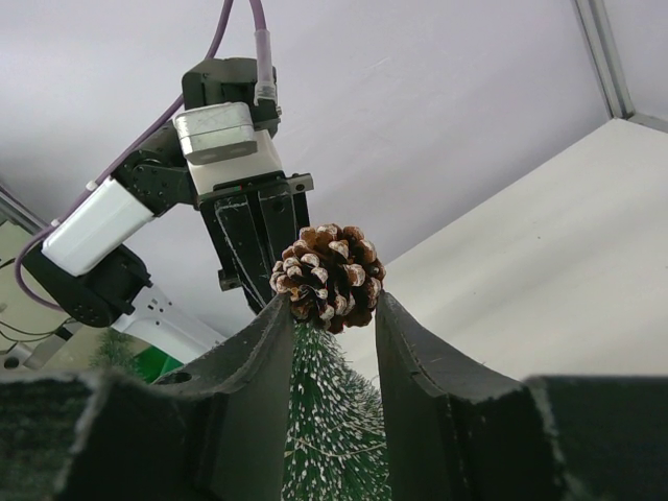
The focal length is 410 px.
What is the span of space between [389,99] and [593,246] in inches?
16.27

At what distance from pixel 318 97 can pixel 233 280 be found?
1.645 feet

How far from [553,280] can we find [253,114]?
49.4cm

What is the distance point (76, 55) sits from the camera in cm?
65.3

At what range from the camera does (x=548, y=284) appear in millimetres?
588

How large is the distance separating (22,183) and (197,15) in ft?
1.498

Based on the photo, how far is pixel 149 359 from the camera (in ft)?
2.880

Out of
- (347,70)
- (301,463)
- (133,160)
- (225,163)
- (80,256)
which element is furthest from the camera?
(347,70)

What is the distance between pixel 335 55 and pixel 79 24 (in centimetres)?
40.4

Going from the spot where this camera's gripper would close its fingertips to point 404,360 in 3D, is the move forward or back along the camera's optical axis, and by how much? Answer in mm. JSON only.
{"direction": "back", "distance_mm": 65}

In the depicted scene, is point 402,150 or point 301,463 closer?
point 301,463

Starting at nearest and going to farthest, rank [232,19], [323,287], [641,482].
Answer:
[641,482] < [323,287] < [232,19]

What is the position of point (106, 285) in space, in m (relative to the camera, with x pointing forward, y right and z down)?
(0.509, -0.291, 0.041)

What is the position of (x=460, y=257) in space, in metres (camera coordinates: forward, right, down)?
(0.747, 0.223, 0.007)

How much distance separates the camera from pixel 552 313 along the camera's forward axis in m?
0.550

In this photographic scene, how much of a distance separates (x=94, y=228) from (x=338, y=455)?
1.150ft

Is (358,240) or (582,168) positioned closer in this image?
(358,240)

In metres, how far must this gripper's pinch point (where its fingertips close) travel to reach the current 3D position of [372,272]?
0.016

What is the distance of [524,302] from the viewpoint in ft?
1.938

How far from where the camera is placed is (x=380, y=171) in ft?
2.637

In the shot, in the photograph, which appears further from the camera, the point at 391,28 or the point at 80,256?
the point at 391,28

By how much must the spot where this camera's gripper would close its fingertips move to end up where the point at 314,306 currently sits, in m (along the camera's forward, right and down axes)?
(-0.004, -0.007, 0.002)

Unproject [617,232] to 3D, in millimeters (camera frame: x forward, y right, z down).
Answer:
(579, 400, -30)

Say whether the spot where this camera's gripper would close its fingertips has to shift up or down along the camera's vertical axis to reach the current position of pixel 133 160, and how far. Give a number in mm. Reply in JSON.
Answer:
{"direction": "up", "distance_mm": 99}

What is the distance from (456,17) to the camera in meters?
0.676

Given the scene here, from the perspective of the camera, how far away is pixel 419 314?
0.706m

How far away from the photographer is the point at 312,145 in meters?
0.766
